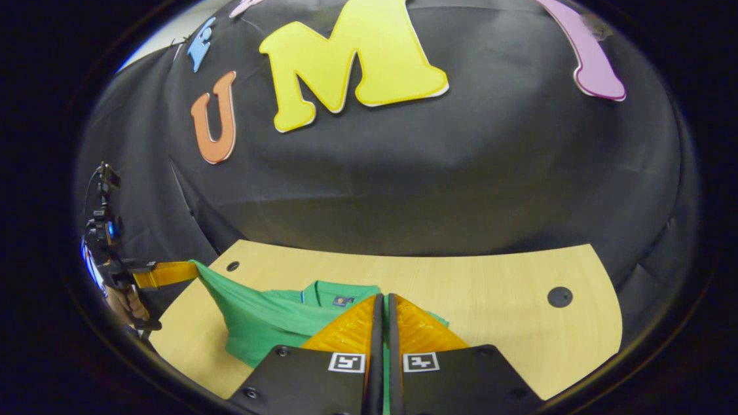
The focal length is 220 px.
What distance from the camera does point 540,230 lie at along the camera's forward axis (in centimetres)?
31.1

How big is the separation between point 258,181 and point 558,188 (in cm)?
64.8

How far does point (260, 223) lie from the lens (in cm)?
56.3

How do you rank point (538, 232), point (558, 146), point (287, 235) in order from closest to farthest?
point (558, 146) < point (538, 232) < point (287, 235)

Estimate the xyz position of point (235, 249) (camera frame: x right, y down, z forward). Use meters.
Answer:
(-0.489, 0.171, 0.636)

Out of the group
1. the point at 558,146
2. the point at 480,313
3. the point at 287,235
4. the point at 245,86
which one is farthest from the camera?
the point at 287,235

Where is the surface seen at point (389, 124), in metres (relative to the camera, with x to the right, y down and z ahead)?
(0.030, -0.148, 0.306)

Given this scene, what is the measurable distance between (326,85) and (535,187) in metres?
0.414

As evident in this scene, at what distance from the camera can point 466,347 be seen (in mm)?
67

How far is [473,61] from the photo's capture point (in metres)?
0.203

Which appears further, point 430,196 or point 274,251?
point 274,251

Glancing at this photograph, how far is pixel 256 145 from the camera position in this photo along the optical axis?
0.425 metres

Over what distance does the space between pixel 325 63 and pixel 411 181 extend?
292 mm

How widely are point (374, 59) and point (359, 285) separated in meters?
0.475

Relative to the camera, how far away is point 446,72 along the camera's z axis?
0.230 m

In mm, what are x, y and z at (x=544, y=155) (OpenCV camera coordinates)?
(274, -94, 233)

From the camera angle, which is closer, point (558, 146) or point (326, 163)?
point (558, 146)

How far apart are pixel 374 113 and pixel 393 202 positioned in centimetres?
18.0

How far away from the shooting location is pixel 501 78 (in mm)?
199

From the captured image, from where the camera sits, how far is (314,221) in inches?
18.81

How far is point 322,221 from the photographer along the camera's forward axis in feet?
1.538

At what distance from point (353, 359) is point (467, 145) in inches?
12.43

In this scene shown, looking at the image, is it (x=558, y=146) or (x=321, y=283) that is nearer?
(x=558, y=146)
